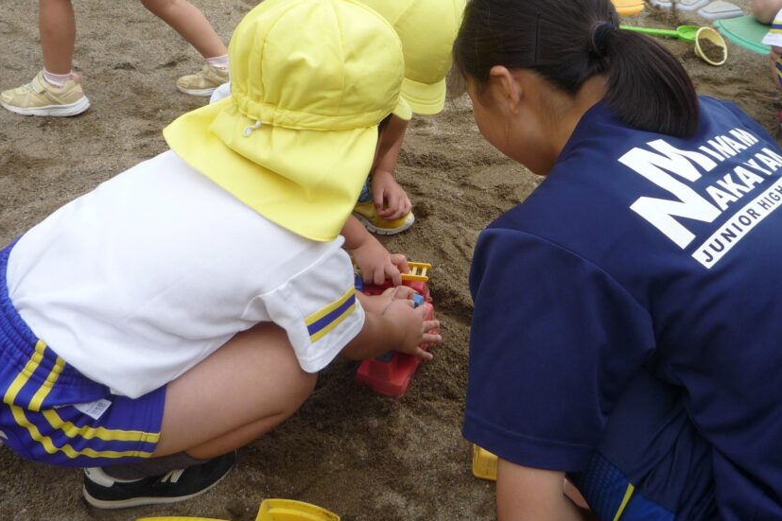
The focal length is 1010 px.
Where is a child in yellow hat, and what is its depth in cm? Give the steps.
Position in the image: (199, 273)
Endpoints: (48, 460), (393, 33)
Span in pixels = sqrt((393 - 48)**2 + (460 - 33)**2) = 549 px
Physical span ~ 65.1 cm
Depth = focal length * physical span / span in pixels = 1010 * 65.1 / 549 = 119.8 cm
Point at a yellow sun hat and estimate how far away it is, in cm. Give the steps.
Position in the image: (297, 110)
Endpoints: (254, 209), (347, 1)
Span in pixels = sqrt((347 - 254)**2 + (209 - 1)**2) = 228 px
Physical span ~ 26.9 cm
Depth = focal length * physical span / span in pixels = 1010 * 26.9 / 228 = 119.2 cm
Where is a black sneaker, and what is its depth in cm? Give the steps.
Position in the image: (153, 485)
Endpoints: (83, 495), (231, 470)
Span in pixels = sqrt((231 - 83)**2 + (495 - 470)**2) = 150 px
Physical span ~ 19.7 cm
Depth = focal length * physical span / span in pixels = 1010 * 19.7 / 150 = 132.6 cm
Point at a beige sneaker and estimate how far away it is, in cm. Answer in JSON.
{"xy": [45, 98], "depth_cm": 204.9}
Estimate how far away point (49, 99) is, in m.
2.049
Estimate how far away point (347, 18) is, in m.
1.204
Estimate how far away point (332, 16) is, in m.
1.198
